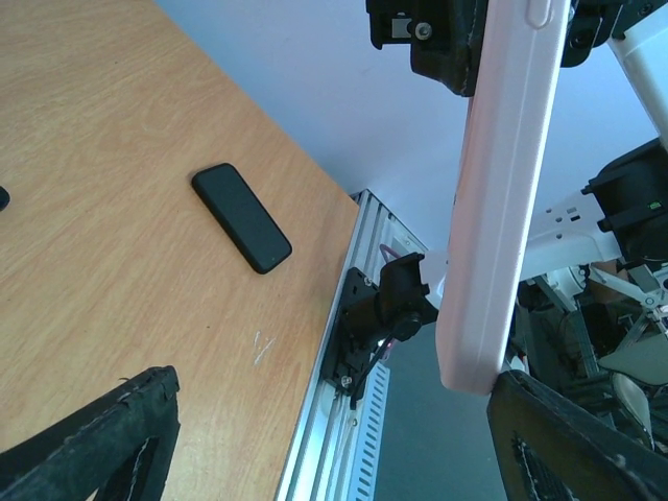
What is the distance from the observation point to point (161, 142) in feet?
1.616

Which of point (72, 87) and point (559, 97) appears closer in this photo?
point (72, 87)

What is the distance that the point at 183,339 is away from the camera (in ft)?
1.324

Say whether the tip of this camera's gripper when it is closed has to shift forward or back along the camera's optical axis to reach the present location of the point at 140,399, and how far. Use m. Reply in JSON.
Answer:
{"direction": "back", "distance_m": 0.018}

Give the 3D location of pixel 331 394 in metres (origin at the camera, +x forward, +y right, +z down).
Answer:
(0.506, 0.001, 0.182)

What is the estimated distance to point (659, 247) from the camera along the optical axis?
1.143 feet

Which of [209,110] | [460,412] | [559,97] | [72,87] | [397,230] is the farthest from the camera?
[397,230]

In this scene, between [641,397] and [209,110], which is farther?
[641,397]

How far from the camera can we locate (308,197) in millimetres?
657

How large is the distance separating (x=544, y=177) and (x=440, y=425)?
45.5 cm

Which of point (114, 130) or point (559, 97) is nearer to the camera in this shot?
point (114, 130)

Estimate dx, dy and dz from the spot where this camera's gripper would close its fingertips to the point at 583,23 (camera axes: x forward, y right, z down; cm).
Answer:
(6.7, 10.1, -12.4)

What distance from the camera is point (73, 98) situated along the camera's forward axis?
434 mm

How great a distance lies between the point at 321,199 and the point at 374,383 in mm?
302

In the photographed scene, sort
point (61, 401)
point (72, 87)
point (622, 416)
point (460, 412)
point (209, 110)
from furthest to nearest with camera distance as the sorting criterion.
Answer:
point (622, 416) → point (460, 412) → point (209, 110) → point (72, 87) → point (61, 401)

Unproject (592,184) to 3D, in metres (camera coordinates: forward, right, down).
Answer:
(0.395, 0.255, -0.062)

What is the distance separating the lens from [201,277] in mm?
450

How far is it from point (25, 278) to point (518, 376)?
1.244ft

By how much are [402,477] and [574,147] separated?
575 mm

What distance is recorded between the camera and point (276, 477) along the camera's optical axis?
40.7 centimetres

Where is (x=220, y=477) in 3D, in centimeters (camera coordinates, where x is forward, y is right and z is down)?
(37.0, -10.0, 21.0)

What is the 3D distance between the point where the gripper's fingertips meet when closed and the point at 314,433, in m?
0.408

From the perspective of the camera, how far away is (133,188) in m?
0.438

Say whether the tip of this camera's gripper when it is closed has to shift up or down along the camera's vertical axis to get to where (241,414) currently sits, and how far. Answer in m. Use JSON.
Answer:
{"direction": "down", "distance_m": 0.136}

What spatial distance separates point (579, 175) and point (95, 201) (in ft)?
2.397

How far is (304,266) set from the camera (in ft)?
1.898

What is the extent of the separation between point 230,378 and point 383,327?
0.658 ft
